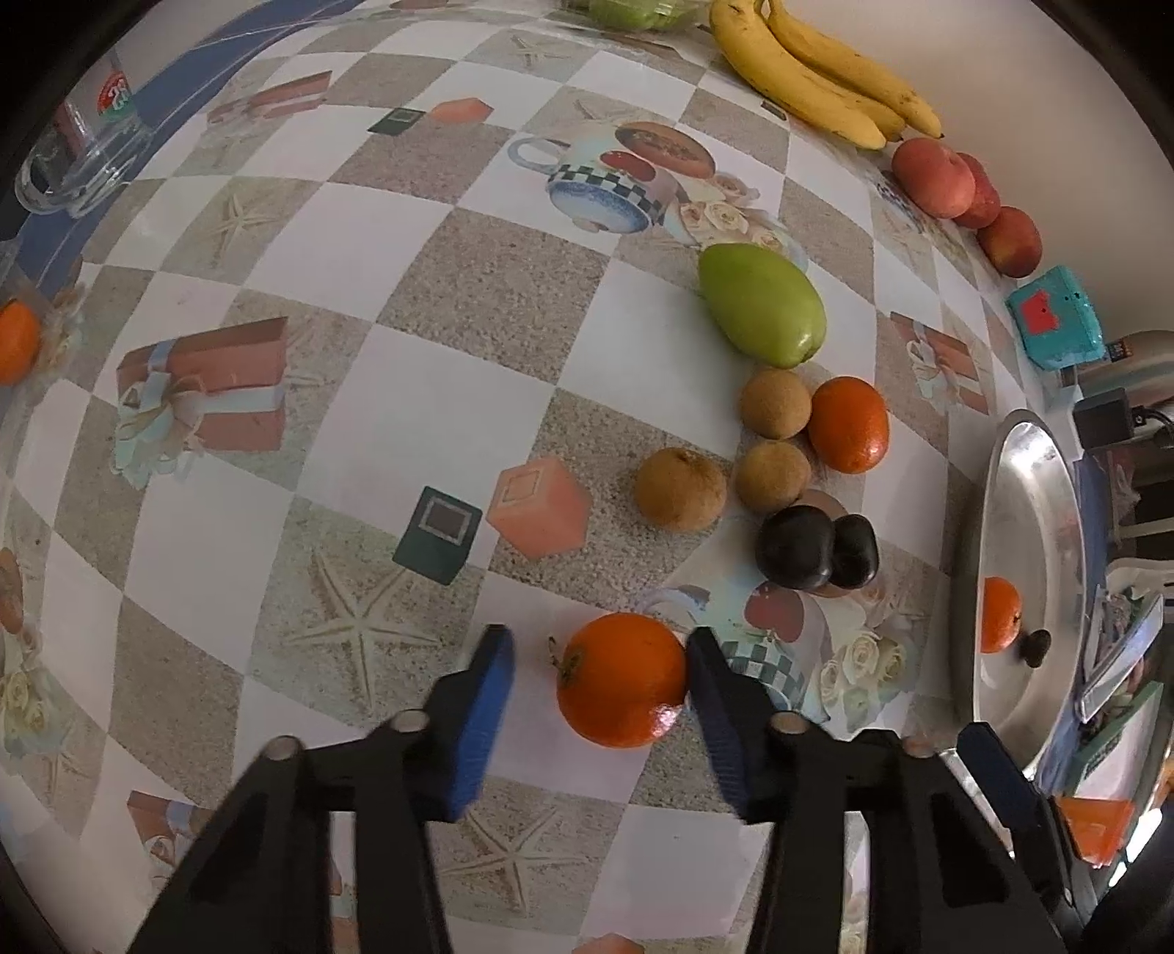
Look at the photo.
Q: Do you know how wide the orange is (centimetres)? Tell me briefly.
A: Just about 3.3 centimeters.
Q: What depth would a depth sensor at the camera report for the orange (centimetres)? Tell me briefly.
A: The orange sits about 10.3 centimeters away.
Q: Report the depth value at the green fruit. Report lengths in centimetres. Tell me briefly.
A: Around 12.9 centimeters.
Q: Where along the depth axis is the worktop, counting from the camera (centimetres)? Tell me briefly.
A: The worktop sits about 13.5 centimeters away.
